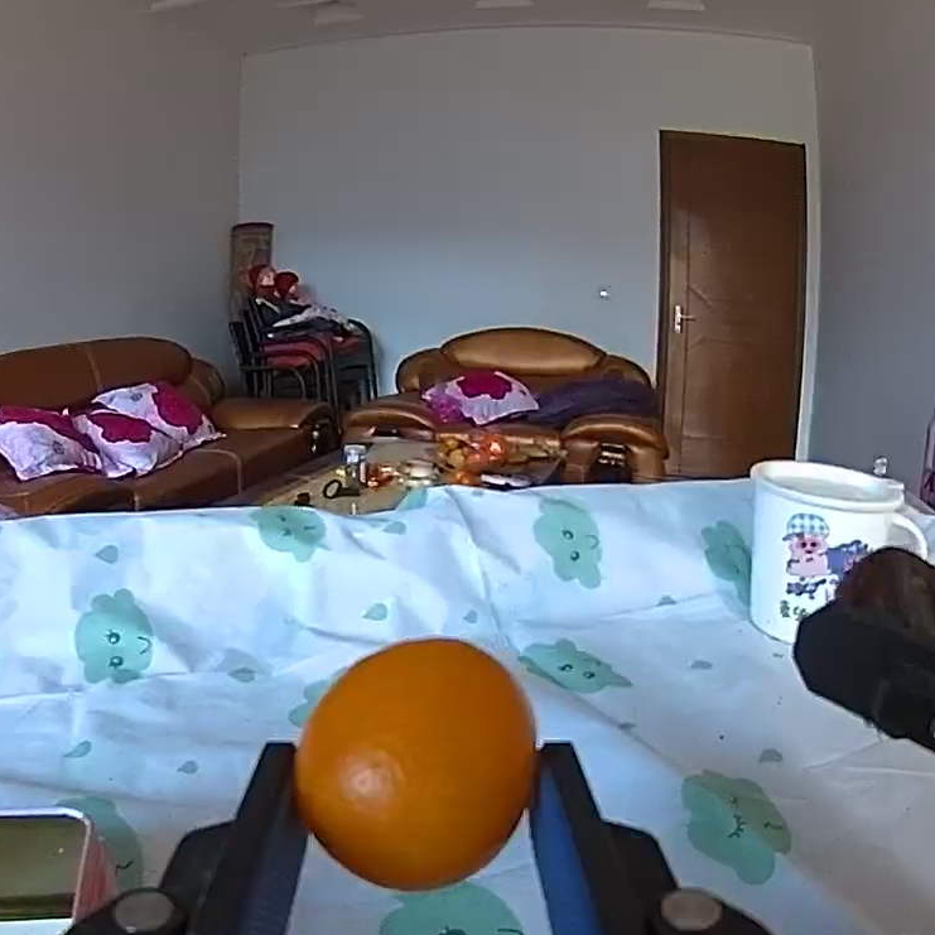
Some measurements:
- Let's figure out how wide the orange at pixel (414, 775) is. A rough figure will do. Write numbers in words.
- Three centimetres
